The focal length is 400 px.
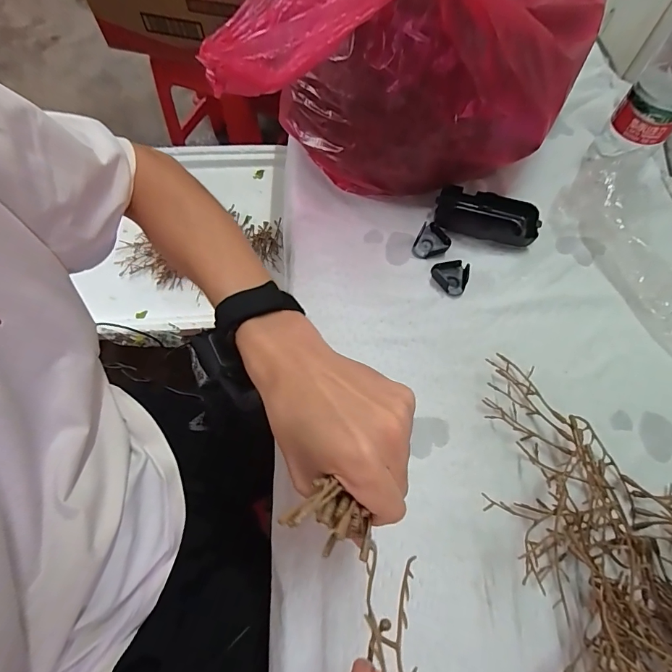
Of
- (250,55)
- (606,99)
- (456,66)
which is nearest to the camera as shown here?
(250,55)

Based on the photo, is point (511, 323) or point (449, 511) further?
point (511, 323)

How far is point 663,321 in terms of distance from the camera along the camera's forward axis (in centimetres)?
40.2

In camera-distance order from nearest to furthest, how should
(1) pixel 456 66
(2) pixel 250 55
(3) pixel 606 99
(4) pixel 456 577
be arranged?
(2) pixel 250 55 < (4) pixel 456 577 < (1) pixel 456 66 < (3) pixel 606 99

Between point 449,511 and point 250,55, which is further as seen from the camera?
point 449,511

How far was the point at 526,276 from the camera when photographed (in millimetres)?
437

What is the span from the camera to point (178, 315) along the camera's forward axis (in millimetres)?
866

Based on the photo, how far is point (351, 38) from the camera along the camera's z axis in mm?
367

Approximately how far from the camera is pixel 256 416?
52.5cm

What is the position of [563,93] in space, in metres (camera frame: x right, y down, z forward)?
(0.213, -0.227, 0.378)

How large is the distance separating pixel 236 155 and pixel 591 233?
0.822 m

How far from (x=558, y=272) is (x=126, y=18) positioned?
118.6 centimetres

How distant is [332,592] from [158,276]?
76.6cm

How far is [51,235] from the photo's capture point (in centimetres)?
30.1

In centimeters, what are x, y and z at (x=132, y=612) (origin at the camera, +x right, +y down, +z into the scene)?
(-19.4, 26.4, 38.5)

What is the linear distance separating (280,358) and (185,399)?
0.322m

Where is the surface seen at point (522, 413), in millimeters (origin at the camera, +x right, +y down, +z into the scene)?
(172, 71, 374)

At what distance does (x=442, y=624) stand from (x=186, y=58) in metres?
1.292

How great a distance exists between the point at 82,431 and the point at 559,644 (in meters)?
0.424

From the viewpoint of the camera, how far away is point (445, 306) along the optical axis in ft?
1.378

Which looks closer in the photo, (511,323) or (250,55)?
(250,55)

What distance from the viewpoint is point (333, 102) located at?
404mm

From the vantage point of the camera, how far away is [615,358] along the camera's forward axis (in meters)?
0.403
